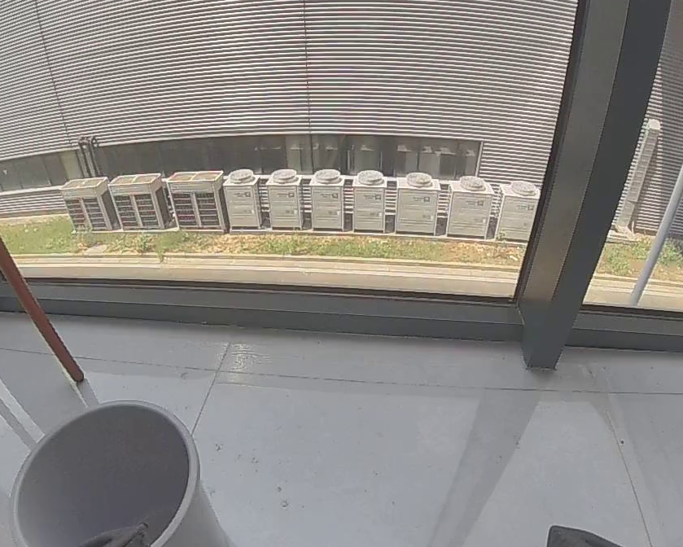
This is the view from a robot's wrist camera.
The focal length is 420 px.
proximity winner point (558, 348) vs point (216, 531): Point (216, 531)
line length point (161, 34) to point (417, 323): 0.769 m
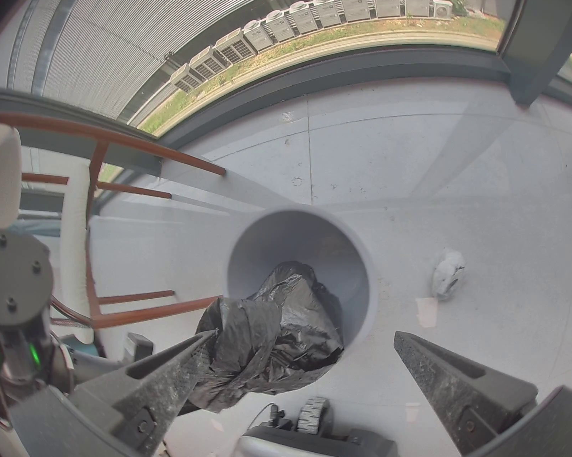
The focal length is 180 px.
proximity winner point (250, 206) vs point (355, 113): Point (355, 113)
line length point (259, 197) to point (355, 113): 0.363 m
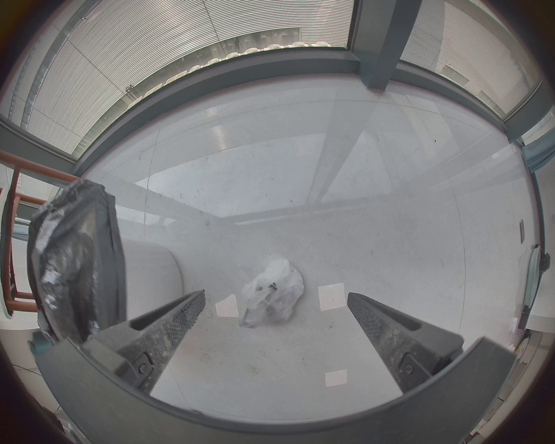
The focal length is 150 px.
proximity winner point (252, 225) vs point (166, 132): Point (252, 225)
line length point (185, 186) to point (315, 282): 0.336 m
